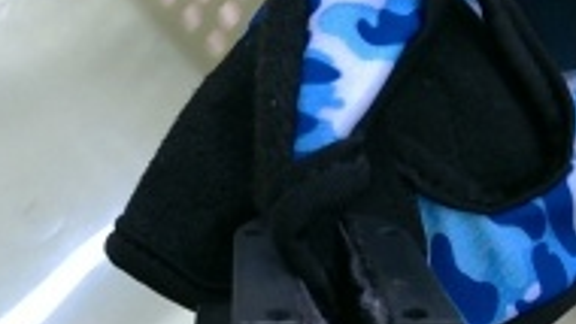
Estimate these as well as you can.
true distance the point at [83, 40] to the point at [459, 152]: 20.2cm.
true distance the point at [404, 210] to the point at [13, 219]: 15.9cm.
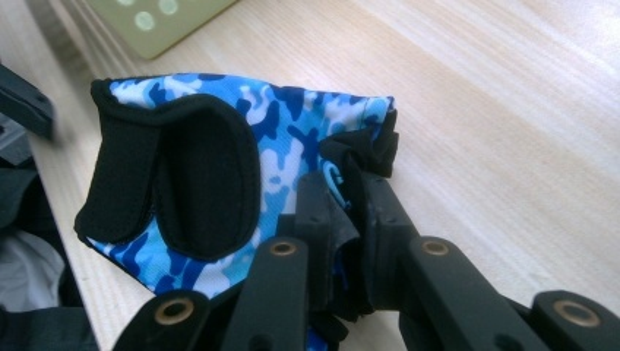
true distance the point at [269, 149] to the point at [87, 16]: 21.3cm.
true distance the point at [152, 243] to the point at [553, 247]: 14.0cm.
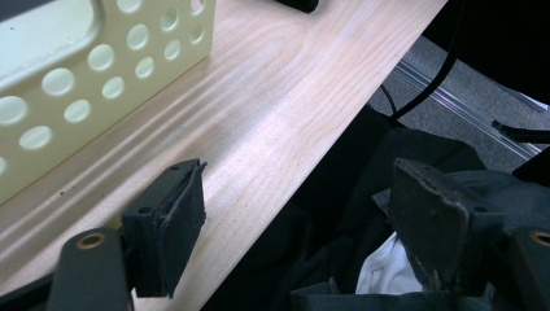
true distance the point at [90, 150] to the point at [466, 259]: 13.4cm.
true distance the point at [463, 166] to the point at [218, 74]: 25.5cm.
